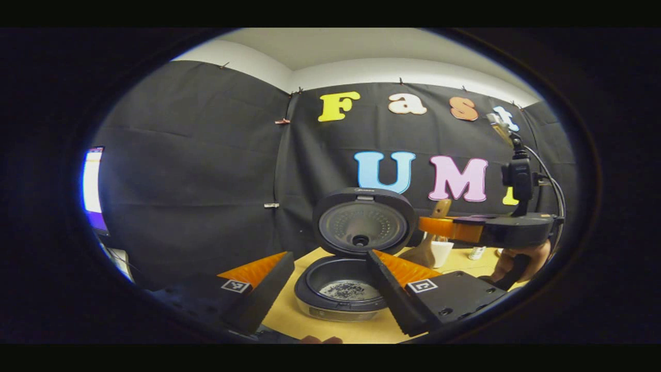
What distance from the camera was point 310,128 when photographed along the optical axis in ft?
3.331

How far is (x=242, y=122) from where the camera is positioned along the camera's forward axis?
2.747 feet

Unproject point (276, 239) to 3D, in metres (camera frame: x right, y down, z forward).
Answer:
(-0.404, 0.430, 1.111)

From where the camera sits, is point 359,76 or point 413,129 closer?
point 413,129

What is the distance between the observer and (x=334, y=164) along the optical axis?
3.166 ft

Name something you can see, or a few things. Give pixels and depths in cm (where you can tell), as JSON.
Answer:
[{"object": "wooden spoon", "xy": [431, 235]}, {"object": "rice cooker", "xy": [341, 289], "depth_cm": 39.3}]

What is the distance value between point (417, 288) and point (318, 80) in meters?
1.543

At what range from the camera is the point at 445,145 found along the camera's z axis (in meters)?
0.734

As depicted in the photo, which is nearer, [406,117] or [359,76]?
[406,117]

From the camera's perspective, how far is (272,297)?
88 millimetres

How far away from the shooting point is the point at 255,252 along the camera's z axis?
0.966 m

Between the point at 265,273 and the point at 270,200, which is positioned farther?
the point at 270,200

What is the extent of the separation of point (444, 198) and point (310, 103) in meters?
1.105

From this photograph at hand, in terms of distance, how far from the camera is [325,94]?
980 mm

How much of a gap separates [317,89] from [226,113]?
67.1 centimetres

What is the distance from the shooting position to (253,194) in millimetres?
960

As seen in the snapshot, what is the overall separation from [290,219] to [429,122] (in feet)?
3.736

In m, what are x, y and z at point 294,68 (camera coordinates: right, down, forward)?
(-0.384, -1.416, 1.255)
